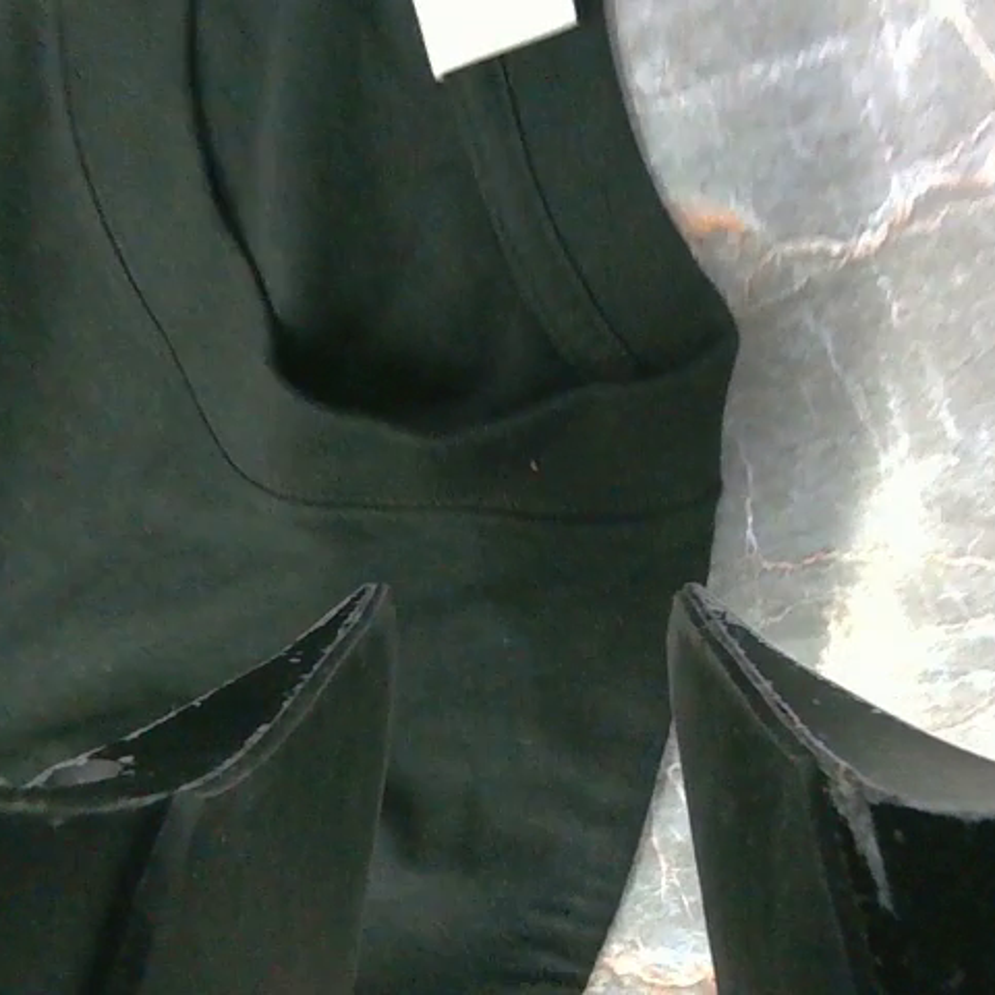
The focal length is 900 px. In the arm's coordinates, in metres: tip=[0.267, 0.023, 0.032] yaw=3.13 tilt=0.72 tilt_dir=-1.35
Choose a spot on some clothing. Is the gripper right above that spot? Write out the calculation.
Clothing: at (316, 326)
Where the gripper would land: (556, 565)
Gap right in the picture ~ -0.049 m
Gap up in the picture ~ 0.045 m
Picture right, in the arm's axes = (cos(yaw), sin(yaw)) = (cos(3.13), sin(3.13)) = (-1.000, 0.012)
Picture up, in the arm's axes = (-sin(yaw), cos(yaw)) = (-0.012, -1.000)
Move = gap right * picture right + gap up * picture up = -0.049 * (-1.000, 0.012) + 0.045 * (-0.012, -1.000) = (0.048, -0.046) m
Target = tip + move = (0.267, 0.023) + (0.048, -0.046) = (0.315, -0.023) m
Length of the move = sqrt(0.048**2 + (-0.046)**2) = 0.066 m
Lined up (within 0.02 m)? 0.066 >= 0.02, so no
